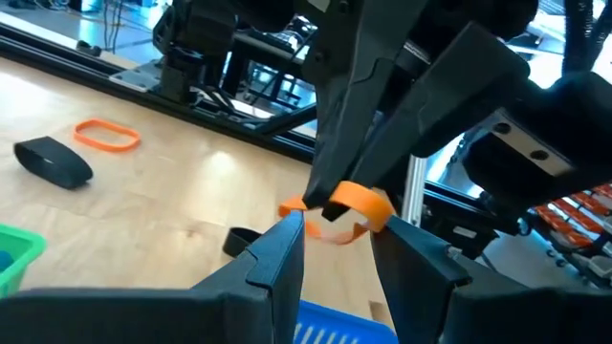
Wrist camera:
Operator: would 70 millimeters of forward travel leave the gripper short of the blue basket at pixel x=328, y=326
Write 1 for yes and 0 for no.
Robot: 0
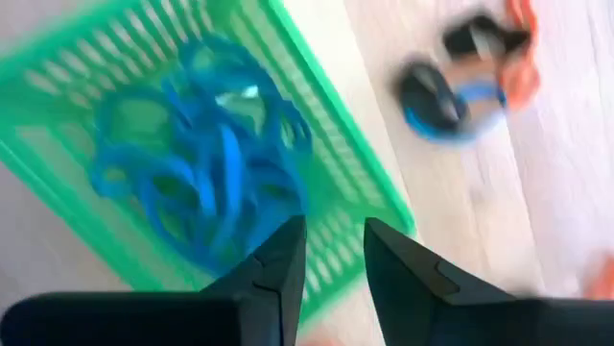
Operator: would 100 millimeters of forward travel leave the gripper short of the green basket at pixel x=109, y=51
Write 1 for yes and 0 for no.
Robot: 0
